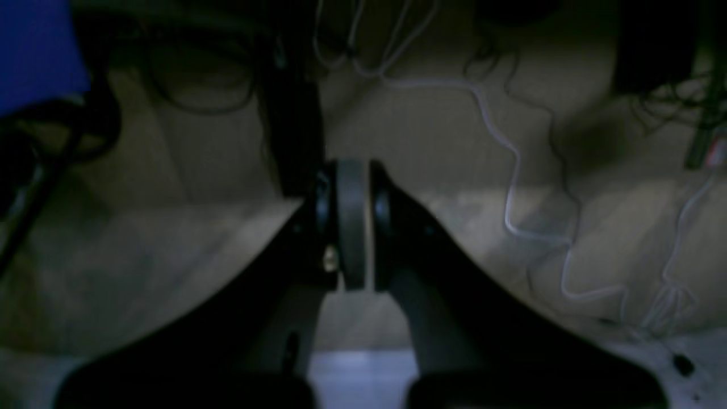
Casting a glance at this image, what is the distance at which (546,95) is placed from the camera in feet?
1.00

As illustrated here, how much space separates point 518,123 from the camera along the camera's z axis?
0.32m

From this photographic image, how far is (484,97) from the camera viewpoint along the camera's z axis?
0.992ft
